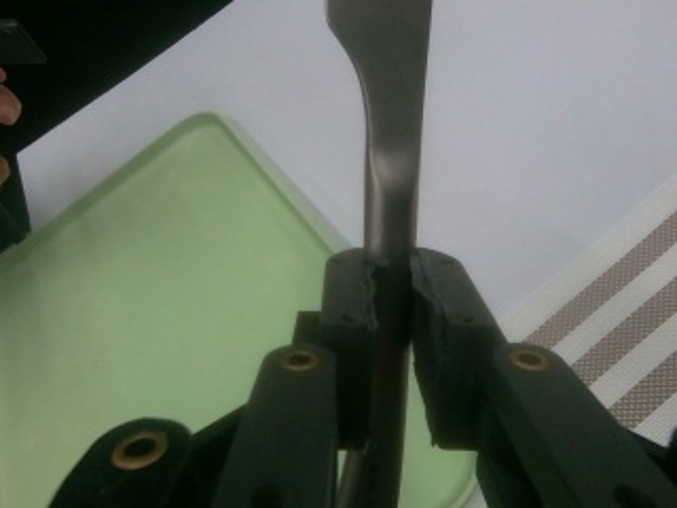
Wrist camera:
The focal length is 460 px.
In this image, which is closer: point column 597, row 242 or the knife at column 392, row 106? knife at column 392, row 106
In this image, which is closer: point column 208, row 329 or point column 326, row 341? point column 326, row 341
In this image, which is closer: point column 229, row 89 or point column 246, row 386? point column 246, row 386
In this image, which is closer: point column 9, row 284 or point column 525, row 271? point column 525, row 271
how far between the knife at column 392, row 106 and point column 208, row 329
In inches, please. 9.8
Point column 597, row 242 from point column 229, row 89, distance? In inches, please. 13.5
